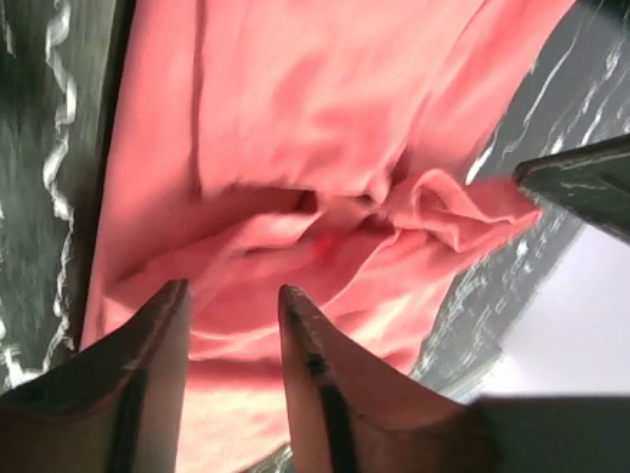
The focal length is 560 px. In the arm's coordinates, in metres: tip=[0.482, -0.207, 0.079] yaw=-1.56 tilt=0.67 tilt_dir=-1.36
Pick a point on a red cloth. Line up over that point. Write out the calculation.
Red cloth: at (342, 26)
Where the gripper would land: (133, 189)
Error right in the picture ≈ 0.082 m
Error up in the picture ≈ 0.036 m
Picture right, in the arm's axes = (cos(yaw), sin(yaw)) = (cos(-1.56), sin(-1.56)) = (0.011, -1.000)
Picture up, in the arm's axes = (-sin(yaw), cos(yaw)) = (1.000, 0.011)
Move = error right × picture right + error up × picture up = 0.082 × (0.011, -1.000) + 0.036 × (1.000, 0.011) = (0.037, -0.082) m
New position = tip + move = (0.482, -0.207) + (0.037, -0.082) = (0.519, -0.289) m
Length of the move = √(0.037² + (-0.082)²) = 0.090 m
Lined up before the move (within 0.02 m)? 0.090 ≥ 0.02, so no
